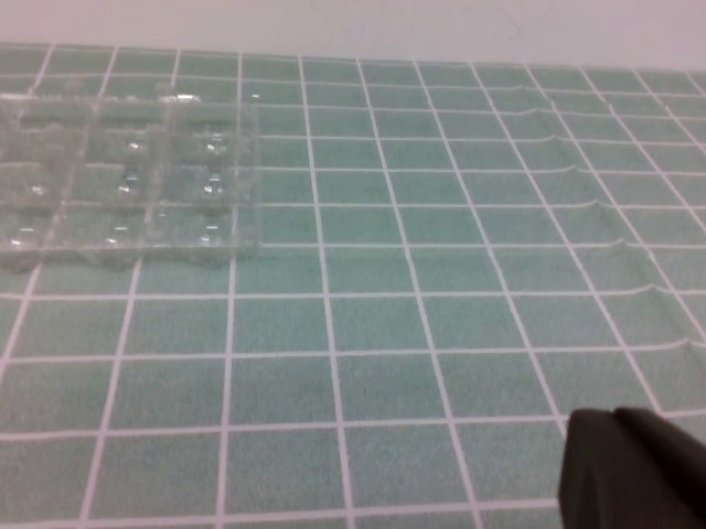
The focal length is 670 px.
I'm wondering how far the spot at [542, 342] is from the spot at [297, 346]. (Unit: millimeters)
120 mm.

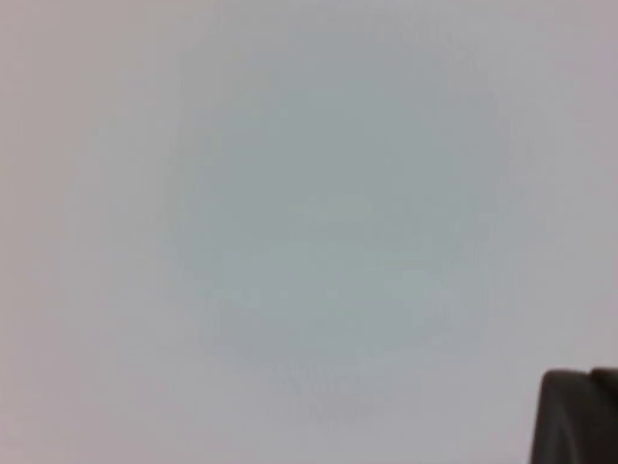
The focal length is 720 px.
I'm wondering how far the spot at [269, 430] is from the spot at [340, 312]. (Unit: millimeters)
105 mm.

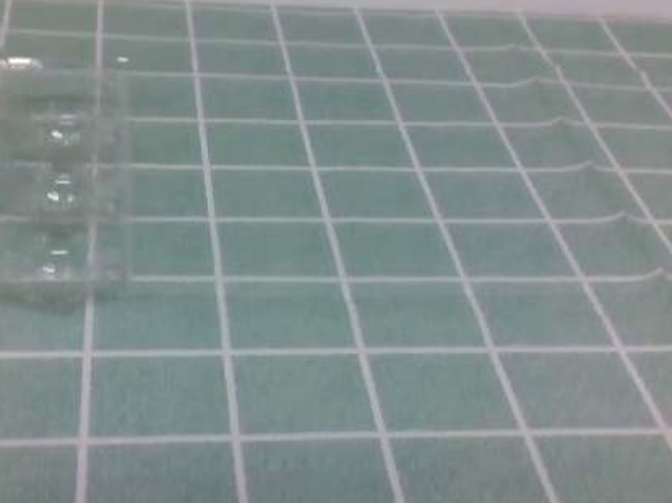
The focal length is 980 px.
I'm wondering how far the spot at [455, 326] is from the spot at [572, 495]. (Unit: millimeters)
79 mm.

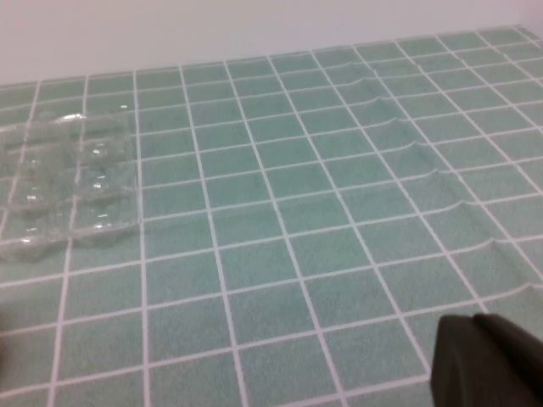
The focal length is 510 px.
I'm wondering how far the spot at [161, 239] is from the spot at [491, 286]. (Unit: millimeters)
212 mm.

